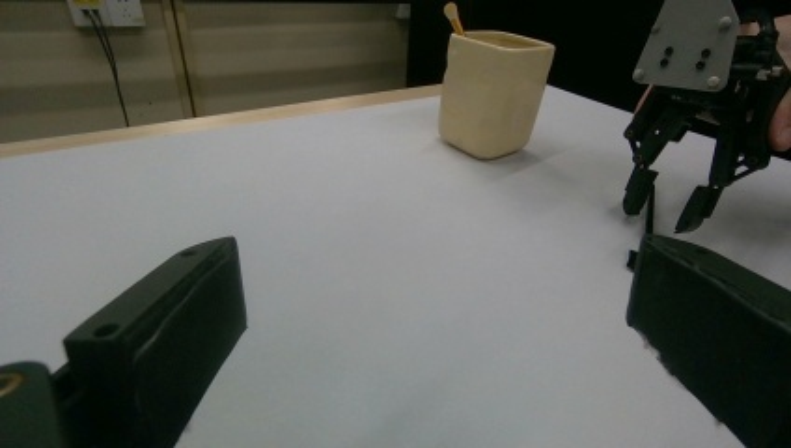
Tell me the width of the cup at pixel (491, 92) in the real world. Measure in centimeters. Just the number. -> 10.2
